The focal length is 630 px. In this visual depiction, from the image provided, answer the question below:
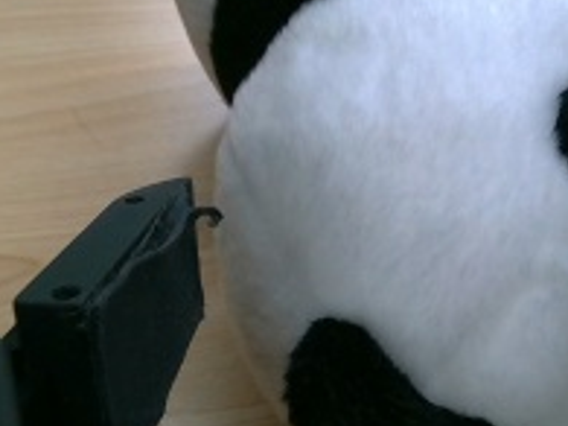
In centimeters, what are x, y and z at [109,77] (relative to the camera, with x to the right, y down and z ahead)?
(-6.6, -5.2, 25.2)

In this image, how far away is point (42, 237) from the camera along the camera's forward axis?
197 mm

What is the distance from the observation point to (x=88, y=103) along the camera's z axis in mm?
240

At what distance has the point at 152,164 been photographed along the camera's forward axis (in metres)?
0.222

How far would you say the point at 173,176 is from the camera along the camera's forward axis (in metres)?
0.219

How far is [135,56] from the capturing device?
0.263 m

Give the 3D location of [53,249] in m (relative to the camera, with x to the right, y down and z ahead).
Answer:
(-0.067, 0.011, 0.194)

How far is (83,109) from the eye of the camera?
0.237m

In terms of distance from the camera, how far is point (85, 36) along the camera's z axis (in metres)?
0.268

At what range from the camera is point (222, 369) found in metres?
0.173

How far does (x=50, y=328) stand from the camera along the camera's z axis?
0.070m
